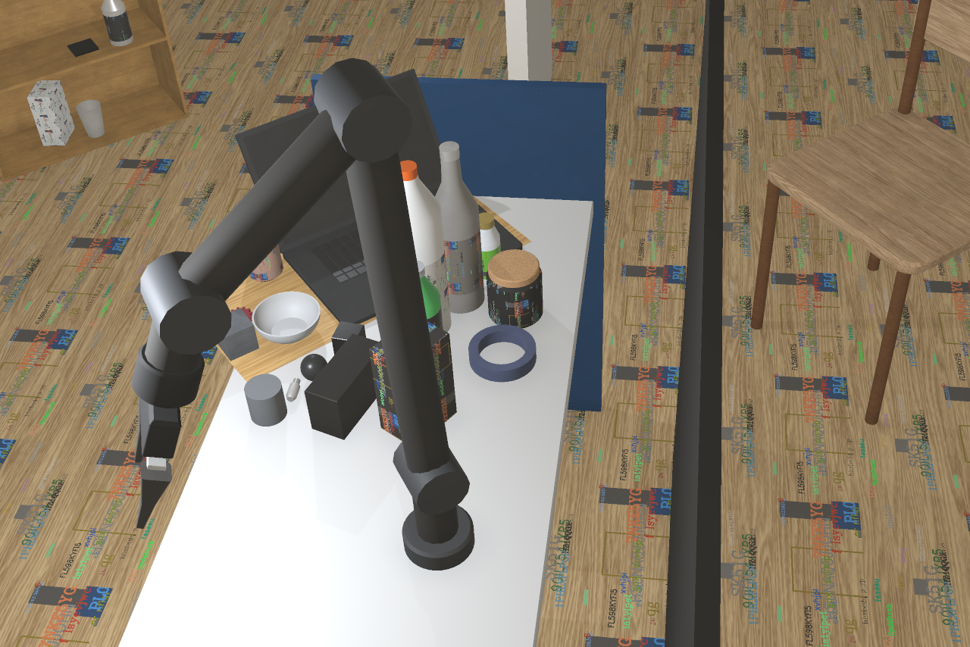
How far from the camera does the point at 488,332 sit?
6.529ft

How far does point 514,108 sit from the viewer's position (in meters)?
2.34

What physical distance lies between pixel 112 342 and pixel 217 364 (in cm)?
29.2

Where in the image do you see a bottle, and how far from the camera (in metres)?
(460,234), 1.956 metres

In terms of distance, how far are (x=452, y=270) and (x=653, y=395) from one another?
1.00m

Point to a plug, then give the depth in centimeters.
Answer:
[293, 390], 192.8 centimeters

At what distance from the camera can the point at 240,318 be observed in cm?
200.5

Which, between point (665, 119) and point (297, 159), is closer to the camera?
point (297, 159)

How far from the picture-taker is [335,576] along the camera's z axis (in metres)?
1.68

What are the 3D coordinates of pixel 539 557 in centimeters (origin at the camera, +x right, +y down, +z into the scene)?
(7.4, 31.3, 168.9)

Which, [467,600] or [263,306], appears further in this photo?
[263,306]

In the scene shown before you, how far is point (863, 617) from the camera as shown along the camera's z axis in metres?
2.41

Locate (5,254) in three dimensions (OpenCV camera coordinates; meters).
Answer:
(-1.289, -0.184, 3.390)

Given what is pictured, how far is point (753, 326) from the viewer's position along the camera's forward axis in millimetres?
3019

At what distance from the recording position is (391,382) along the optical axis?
4.875 feet

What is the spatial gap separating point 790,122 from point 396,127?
2663 mm

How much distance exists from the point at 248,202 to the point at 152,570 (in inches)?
26.94

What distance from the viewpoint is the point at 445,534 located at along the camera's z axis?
1663mm

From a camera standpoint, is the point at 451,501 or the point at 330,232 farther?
the point at 330,232
